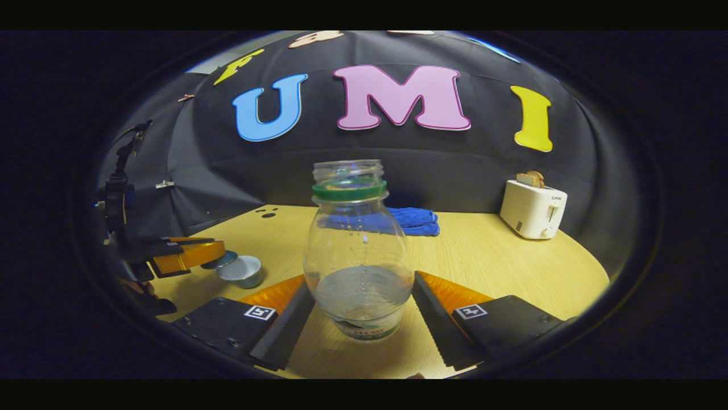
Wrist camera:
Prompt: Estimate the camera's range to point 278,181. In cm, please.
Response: 69.4 centimetres

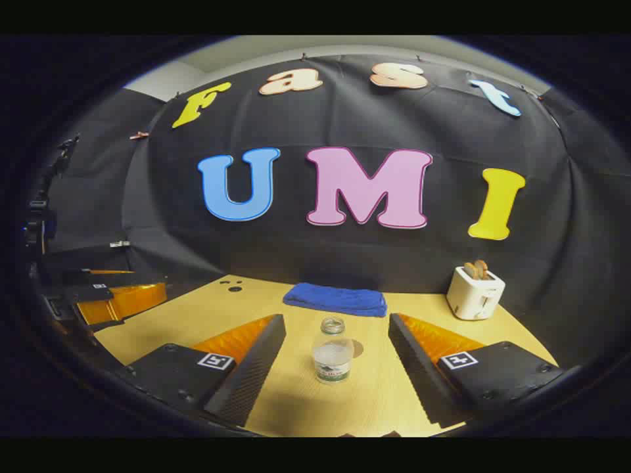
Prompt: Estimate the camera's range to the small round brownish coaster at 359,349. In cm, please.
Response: 47.9 centimetres

